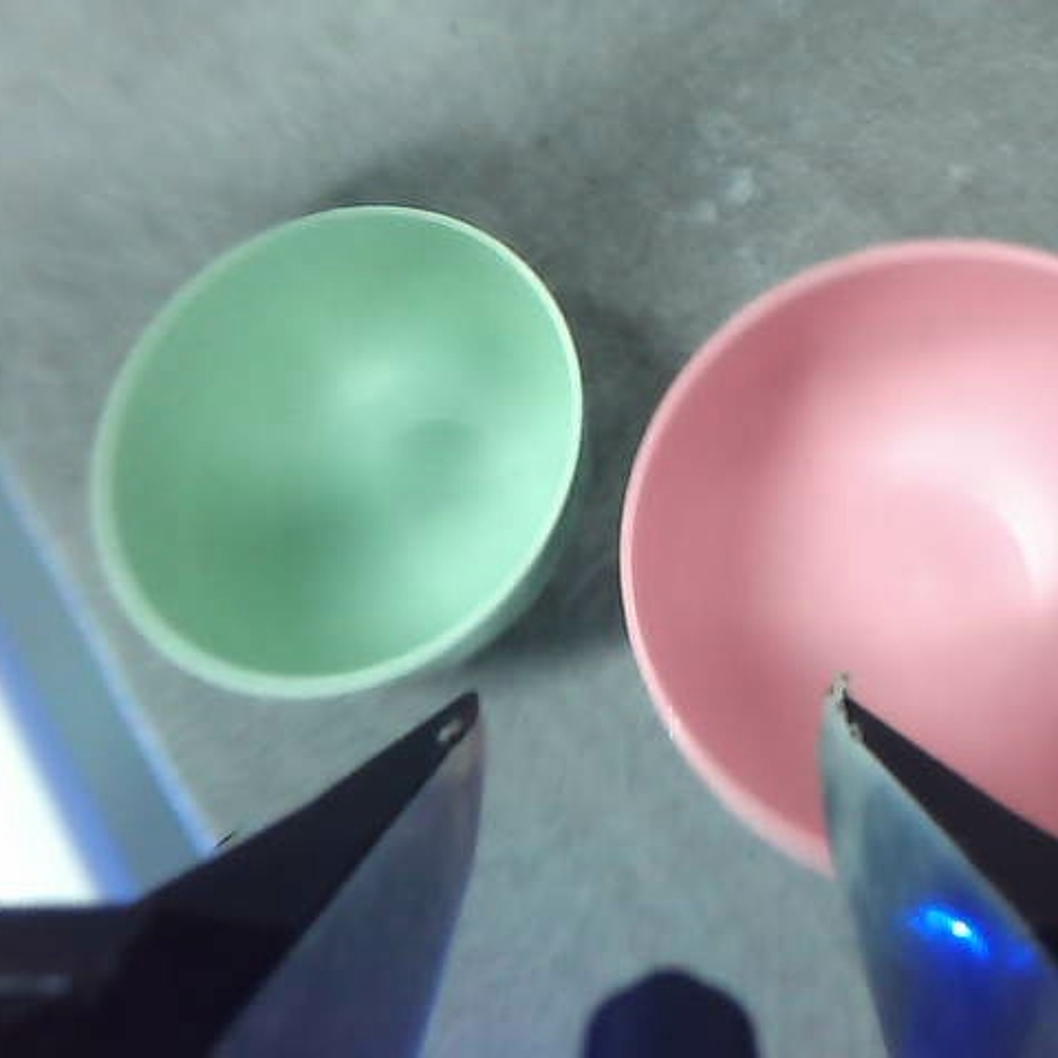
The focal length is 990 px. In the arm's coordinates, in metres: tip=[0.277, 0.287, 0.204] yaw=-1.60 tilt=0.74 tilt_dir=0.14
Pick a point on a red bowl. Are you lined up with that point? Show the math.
Red bowl: at (953, 474)
Spot straight below the gripper: (714, 789)
Offset right in the image: about 0.069 m
Offset up in the image: about 0.098 m
Image right, in the arm's axes = (cos(yaw), sin(yaw)) = (cos(-1.60), sin(-1.60)) = (-0.029, -1.000)
Image up, in the arm's axes = (-sin(yaw), cos(yaw)) = (1.000, -0.029)
Move = offset right * image right + offset up * image up = 0.069 * (-0.029, -1.000) + 0.098 * (1.000, -0.029) = (0.096, -0.072) m
Target = tip + move = (0.277, 0.287) + (0.096, -0.072) = (0.373, 0.215) m
Length of the move = sqrt(0.096^2 + (-0.072)^2) = 0.120 m
Lined up (within 0.02 m)? 0.120 >= 0.02, so no
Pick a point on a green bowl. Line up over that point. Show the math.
Green bowl: at (340, 430)
Spot straight below the gripper: (714, 789)
Offset right in the image: about -0.137 m
Offset up in the image: about 0.131 m
Image right, in the arm's axes = (cos(yaw), sin(yaw)) = (cos(-1.60), sin(-1.60)) = (-0.029, -1.000)
Image up, in the arm's axes = (-sin(yaw), cos(yaw)) = (1.000, -0.029)
Move = offset right * image right + offset up * image up = -0.137 * (-0.029, -1.000) + 0.131 * (1.000, -0.029) = (0.135, 0.133) m
Target = tip + move = (0.277, 0.287) + (0.135, 0.133) = (0.412, 0.420) m
Length of the move = sqrt(0.135^2 + 0.133^2) = 0.190 m
Lined up before moving (within 0.02 m)? 0.190 >= 0.02, so no
